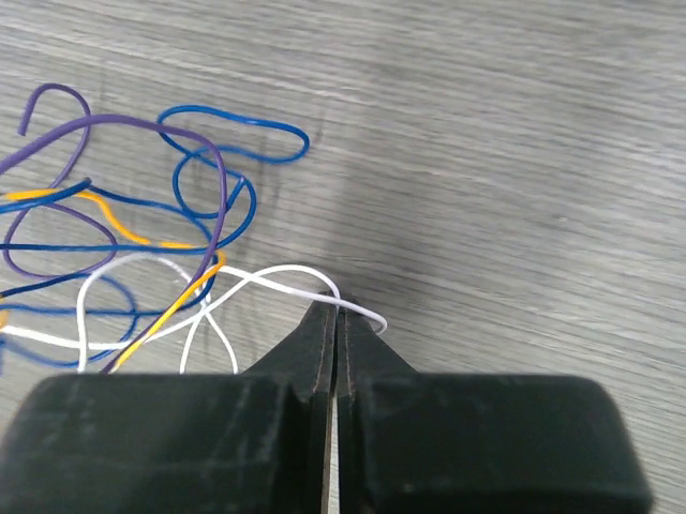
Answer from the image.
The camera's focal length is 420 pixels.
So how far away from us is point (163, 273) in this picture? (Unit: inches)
It's about 6.5in away.
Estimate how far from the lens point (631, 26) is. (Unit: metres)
0.114m.
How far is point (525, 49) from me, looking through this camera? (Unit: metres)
Maybe 0.120m.
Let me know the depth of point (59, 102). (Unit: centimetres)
15.6cm or so.
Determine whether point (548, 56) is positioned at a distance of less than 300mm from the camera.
Yes.
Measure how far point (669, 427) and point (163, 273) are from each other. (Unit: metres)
I'd say 0.187m.
